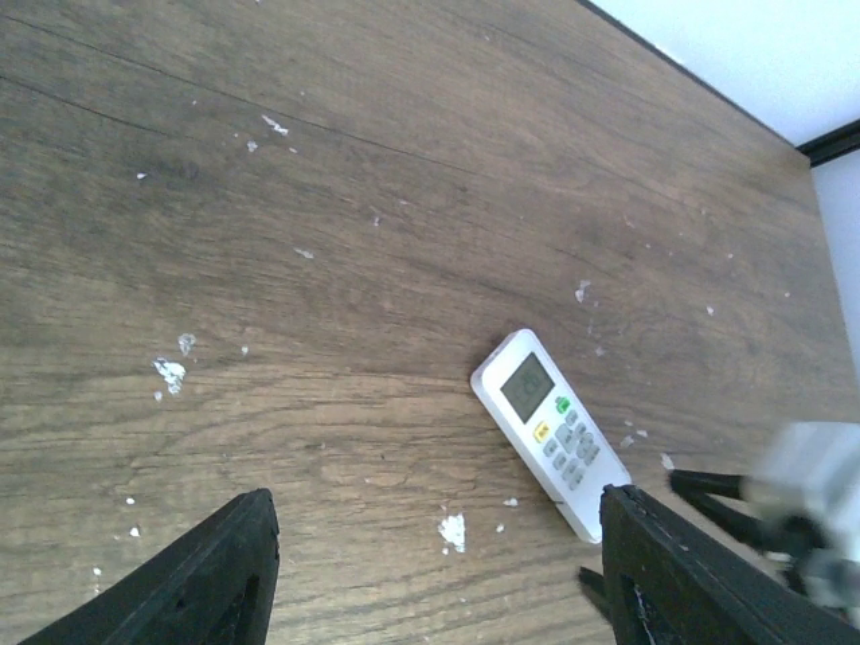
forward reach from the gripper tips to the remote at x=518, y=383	8in.
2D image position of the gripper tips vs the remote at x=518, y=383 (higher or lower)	Lower.
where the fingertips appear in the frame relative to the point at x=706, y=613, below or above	Above.
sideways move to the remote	Right: 2in.
